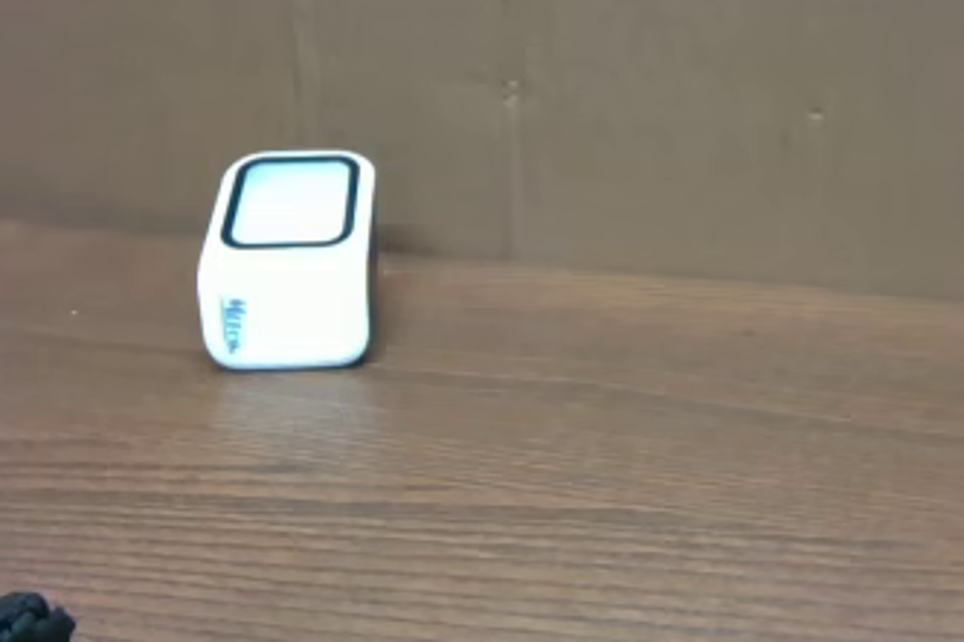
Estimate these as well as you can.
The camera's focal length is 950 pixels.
The span of the scanner at pixel (294, 259) from edge to edge is 0.092 meters.
Along the camera's viewing axis, the scanner at pixel (294, 259) is 0.502 meters out.
